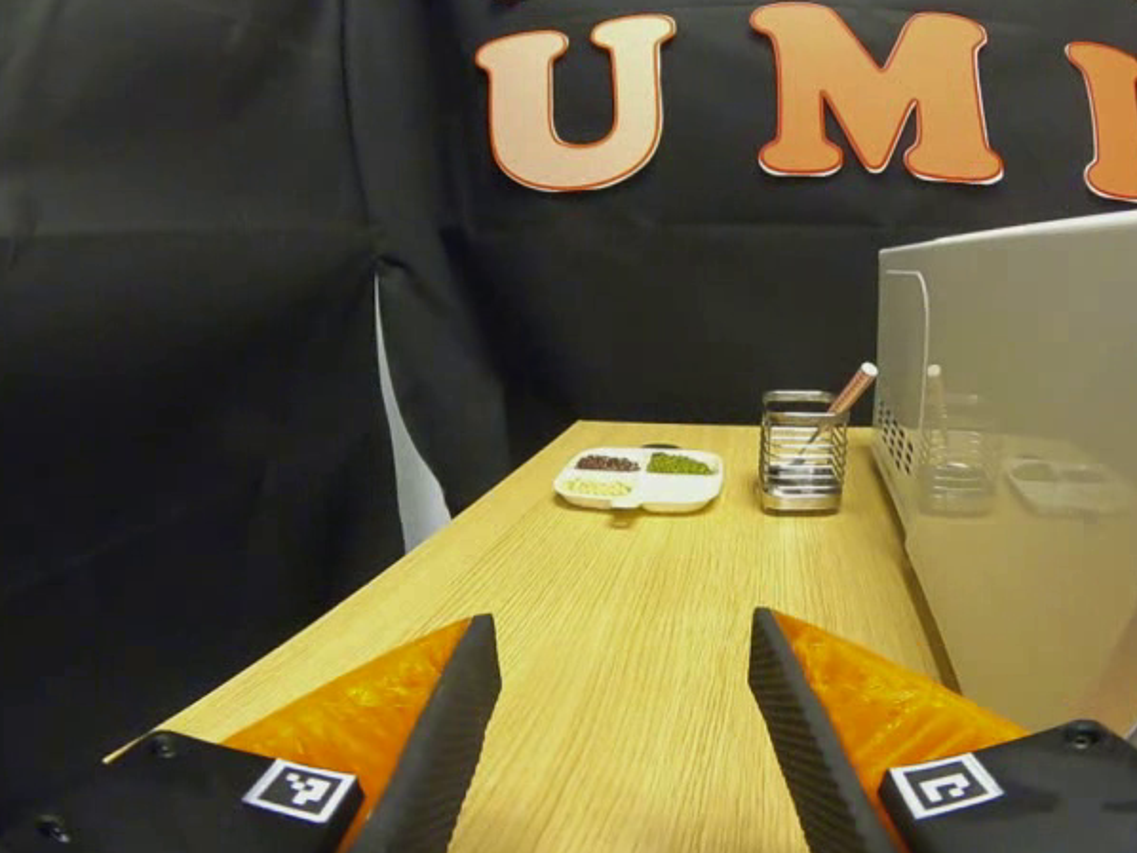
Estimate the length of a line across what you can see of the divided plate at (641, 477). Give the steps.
True size ≈ 17.0 cm
Edges: (554, 479), (723, 479)
Size in pixels = 723 - 554 = 169 px
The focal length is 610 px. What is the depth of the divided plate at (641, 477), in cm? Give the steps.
Depth = focal length · true size / size in pixels = 610 · 17.0 / 169 = 61.4 cm
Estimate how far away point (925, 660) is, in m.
0.280
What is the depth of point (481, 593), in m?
0.389
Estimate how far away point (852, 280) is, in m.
0.819
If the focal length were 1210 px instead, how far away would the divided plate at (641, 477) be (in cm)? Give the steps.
Depth = focal length · true size / size in pixels = 1210 · 17.0 / 169 = 121.7 cm
